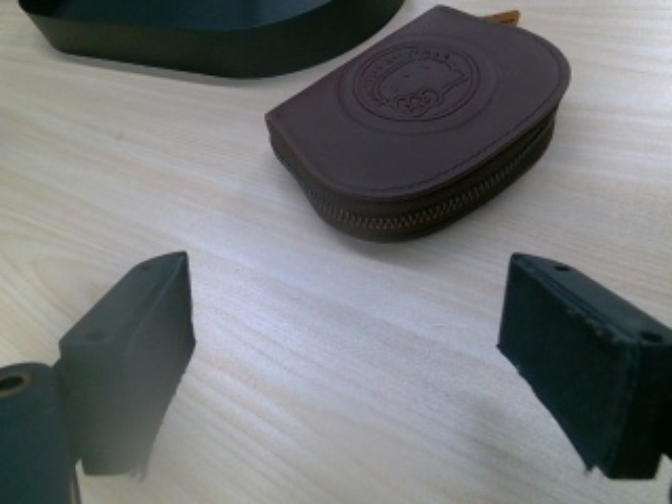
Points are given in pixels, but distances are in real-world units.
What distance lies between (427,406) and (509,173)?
87 millimetres

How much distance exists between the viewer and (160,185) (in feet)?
0.708

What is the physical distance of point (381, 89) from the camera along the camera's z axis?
18.0cm

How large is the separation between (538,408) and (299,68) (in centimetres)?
19.5

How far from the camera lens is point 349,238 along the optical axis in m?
0.178

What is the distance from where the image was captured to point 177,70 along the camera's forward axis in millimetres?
268

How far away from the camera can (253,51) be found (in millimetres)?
233

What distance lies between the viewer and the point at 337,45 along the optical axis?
0.238m

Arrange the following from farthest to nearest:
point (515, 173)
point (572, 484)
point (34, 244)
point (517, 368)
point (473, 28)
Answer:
point (34, 244), point (473, 28), point (515, 173), point (572, 484), point (517, 368)

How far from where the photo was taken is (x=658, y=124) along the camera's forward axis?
0.587 feet

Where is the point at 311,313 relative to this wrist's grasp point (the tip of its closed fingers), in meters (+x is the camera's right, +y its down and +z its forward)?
(-0.010, 0.016, 0.051)

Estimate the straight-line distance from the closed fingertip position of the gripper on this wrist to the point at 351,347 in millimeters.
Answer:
49

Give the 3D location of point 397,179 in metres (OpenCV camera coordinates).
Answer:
(0.020, -0.024, 0.153)

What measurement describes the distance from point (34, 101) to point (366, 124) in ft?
0.797

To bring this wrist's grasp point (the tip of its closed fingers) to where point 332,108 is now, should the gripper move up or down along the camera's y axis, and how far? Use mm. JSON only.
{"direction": "up", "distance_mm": 63}

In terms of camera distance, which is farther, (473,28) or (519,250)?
(473,28)

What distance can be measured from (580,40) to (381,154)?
0.123 meters

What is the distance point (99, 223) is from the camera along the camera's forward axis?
21.0cm

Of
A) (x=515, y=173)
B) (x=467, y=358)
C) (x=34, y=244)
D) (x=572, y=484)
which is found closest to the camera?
(x=572, y=484)

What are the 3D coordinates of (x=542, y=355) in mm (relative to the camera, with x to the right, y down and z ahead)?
(39, 20, 88)

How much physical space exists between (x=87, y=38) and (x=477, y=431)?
0.314 meters

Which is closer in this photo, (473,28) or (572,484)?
(572,484)

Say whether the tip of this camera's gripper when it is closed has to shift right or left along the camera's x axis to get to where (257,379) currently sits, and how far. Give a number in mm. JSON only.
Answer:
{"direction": "left", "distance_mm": 28}

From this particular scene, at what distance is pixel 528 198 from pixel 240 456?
0.135 meters

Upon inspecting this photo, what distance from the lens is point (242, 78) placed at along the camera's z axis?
0.817 feet

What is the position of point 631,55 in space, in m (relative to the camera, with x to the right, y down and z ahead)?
(0.125, -0.083, 0.201)

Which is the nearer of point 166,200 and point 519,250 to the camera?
point 519,250
